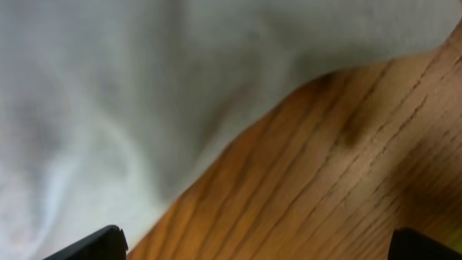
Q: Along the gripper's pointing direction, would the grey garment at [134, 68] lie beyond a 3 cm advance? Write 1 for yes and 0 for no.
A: 1
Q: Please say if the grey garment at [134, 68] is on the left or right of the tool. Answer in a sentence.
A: With the gripper as reference, the grey garment at [134, 68] sits to the left.
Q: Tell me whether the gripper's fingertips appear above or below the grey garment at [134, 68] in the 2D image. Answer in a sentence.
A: In the 2D image, the gripper's fingertips are below the grey garment at [134, 68].
